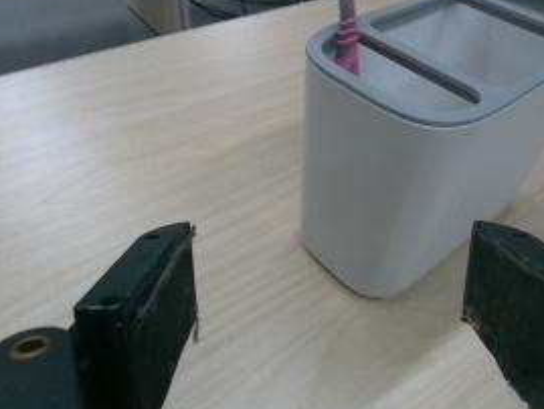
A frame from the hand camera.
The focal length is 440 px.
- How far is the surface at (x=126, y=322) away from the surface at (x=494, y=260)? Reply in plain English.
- Best guess: 6.8 cm.
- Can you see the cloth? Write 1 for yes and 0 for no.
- 0
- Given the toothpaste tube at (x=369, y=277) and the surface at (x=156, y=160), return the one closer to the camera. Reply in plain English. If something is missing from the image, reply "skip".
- skip
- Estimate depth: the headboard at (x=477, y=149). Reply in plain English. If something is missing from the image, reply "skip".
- skip
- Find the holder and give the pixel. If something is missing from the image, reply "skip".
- (x=435, y=148)
